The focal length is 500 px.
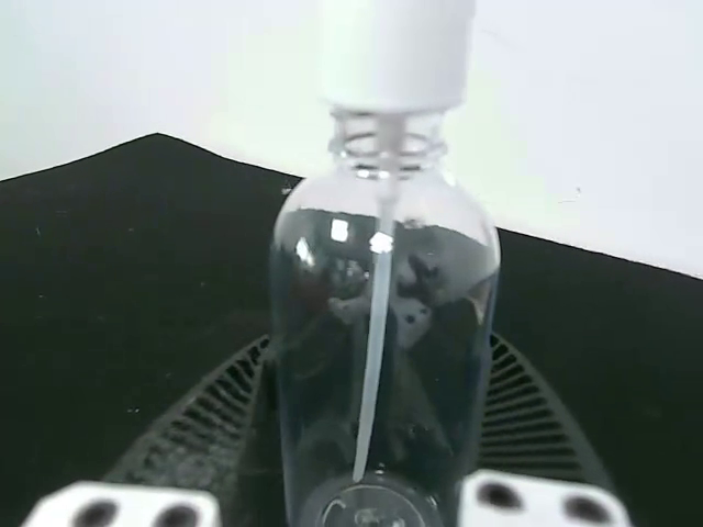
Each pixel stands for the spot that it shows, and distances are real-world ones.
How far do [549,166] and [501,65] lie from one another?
0.061m

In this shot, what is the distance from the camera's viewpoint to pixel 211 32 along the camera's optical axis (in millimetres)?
364

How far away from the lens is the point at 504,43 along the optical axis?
10.41 inches

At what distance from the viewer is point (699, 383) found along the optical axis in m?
0.183

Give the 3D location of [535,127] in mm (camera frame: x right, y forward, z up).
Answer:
(104, 274, 71)

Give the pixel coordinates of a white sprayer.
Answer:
(394, 49)

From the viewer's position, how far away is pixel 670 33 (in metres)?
0.226

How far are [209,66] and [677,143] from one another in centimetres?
31.0

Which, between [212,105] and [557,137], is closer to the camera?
[557,137]

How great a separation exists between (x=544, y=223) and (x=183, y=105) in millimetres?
291

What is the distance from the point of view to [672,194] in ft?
0.830

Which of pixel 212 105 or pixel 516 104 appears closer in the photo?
pixel 516 104

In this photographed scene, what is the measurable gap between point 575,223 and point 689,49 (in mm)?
98

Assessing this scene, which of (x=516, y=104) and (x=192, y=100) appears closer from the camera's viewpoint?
(x=516, y=104)

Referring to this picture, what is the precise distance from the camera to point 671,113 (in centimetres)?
23.9

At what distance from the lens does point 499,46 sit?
26.7cm

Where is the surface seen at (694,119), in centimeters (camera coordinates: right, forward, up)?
(16.5, 23.5, 6.5)

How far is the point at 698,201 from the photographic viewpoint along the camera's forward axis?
0.814 ft
